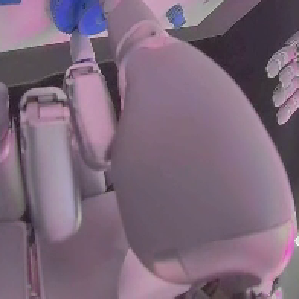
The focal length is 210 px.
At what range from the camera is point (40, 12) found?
109 mm

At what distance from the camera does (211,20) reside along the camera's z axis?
40.6 centimetres

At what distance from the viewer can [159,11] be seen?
21.2 centimetres

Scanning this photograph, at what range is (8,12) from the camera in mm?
92
